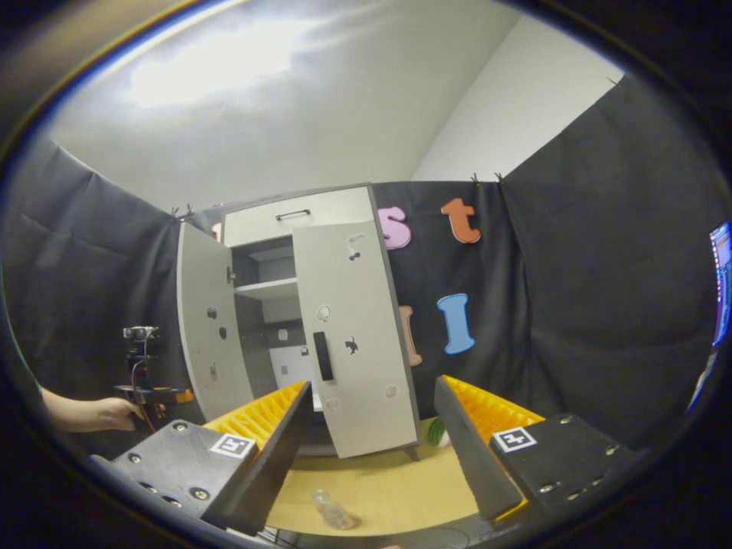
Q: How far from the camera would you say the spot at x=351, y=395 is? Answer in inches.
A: I'd say 24.4 inches.
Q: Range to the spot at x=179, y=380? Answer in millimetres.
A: About 847 millimetres.
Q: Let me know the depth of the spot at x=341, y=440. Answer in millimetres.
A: That's 576 millimetres.
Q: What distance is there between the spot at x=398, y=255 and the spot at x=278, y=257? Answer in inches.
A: It's about 22.1 inches.
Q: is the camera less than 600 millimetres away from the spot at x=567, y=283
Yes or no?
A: No.
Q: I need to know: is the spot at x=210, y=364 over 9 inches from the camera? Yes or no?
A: Yes.
